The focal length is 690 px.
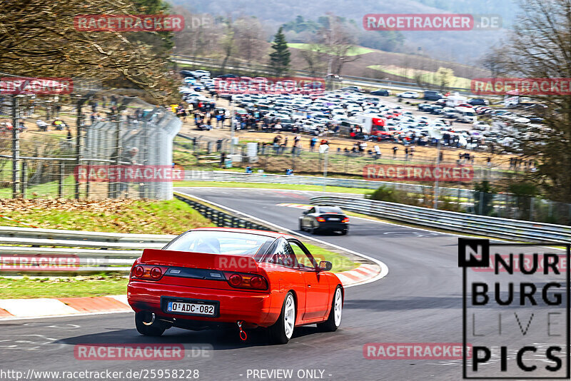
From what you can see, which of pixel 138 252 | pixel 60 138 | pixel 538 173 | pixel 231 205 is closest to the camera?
pixel 138 252

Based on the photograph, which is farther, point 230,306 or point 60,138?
point 60,138

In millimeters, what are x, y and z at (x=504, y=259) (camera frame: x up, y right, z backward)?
(-2261, 7205, -22625)

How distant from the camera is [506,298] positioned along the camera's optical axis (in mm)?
13836

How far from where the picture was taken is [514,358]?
7.21 metres

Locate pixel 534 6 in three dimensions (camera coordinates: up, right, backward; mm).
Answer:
(8675, 11775, -32531)

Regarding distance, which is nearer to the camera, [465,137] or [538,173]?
[538,173]

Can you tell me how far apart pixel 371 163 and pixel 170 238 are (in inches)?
1964

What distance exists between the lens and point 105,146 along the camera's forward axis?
18.6m

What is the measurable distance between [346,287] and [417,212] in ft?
70.9

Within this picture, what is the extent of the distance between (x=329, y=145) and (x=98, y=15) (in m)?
50.2

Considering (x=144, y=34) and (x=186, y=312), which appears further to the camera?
(x=144, y=34)

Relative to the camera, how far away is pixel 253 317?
6.89 metres

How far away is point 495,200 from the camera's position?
32875mm

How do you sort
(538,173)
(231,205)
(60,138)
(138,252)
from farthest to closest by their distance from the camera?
(231,205), (538,173), (60,138), (138,252)

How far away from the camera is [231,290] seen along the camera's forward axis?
691 cm

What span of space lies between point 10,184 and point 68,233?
4231 millimetres

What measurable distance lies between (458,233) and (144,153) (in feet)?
59.4

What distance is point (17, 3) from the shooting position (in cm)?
1579

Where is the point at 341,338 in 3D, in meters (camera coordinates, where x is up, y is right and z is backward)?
(-1.79, 0.68, -8.34)

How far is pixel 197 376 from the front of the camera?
550 centimetres

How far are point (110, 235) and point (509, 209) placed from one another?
917 inches

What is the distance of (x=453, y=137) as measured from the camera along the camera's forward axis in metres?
67.6
